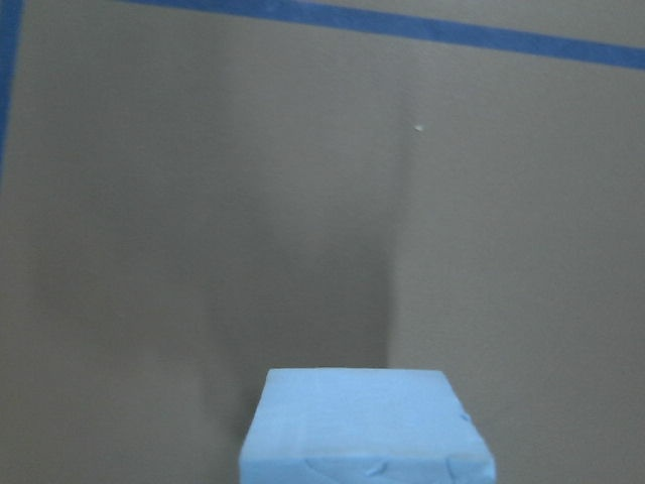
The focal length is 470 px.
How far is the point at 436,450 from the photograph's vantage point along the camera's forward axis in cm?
11.8

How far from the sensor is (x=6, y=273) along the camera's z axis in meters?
0.20

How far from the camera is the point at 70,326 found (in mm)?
201

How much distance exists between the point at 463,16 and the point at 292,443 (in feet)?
0.62

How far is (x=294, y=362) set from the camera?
8.09 inches

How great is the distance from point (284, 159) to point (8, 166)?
0.385 ft

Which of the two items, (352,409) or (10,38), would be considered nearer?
(352,409)

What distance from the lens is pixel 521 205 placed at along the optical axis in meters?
0.21

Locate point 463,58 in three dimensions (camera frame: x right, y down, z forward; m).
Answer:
(0.063, -0.083, 0.209)

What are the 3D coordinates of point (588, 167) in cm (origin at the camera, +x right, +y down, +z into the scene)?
(12.1, -3.5, 21.3)

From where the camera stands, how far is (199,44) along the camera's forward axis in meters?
0.20

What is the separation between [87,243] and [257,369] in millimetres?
91

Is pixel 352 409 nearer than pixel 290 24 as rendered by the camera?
Yes

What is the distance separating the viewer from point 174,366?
0.20 m

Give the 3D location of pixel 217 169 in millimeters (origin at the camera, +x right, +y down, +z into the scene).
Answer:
(-46, -32, 203)

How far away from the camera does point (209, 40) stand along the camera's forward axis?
20.2cm

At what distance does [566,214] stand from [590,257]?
0.02 metres

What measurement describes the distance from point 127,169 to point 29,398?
107 mm

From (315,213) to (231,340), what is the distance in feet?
0.22

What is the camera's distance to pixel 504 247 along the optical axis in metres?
0.21
